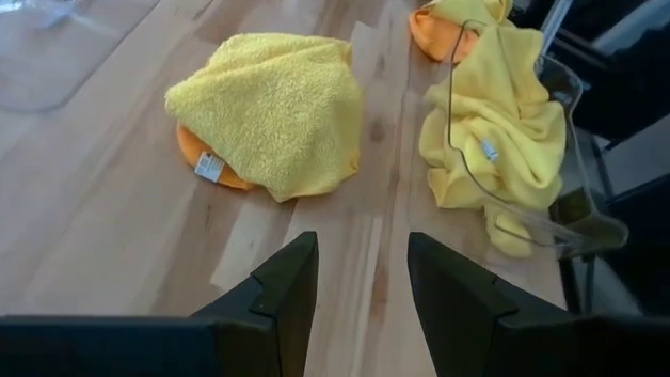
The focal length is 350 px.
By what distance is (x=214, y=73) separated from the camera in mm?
303

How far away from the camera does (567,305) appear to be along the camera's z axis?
37.5 centimetres

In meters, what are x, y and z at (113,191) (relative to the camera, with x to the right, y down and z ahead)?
(-0.177, 0.003, 0.274)

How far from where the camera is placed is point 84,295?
0.234 m

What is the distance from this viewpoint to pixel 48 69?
306mm

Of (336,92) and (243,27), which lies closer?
(336,92)

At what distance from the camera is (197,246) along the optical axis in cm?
27.6

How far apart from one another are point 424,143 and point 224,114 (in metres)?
0.236

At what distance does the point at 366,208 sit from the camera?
351mm

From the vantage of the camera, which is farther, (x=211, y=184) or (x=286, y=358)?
(x=211, y=184)

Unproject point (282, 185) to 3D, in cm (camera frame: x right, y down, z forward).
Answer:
(-4.6, -0.3, 30.4)

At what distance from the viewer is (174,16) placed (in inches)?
15.35

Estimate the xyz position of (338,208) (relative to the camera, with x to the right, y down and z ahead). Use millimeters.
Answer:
(4, 20, 340)

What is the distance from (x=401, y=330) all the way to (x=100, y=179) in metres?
0.280

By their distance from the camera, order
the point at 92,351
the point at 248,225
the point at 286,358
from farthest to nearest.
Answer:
1. the point at 248,225
2. the point at 286,358
3. the point at 92,351

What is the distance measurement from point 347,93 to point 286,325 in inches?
11.49

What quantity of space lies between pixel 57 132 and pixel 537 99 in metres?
0.458

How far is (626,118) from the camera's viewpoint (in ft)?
2.408

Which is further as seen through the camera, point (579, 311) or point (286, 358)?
point (579, 311)

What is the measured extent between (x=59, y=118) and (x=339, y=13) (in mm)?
379

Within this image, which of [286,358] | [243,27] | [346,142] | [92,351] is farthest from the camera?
[243,27]

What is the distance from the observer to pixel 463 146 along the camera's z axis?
0.318m

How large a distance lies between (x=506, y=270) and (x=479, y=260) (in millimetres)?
34
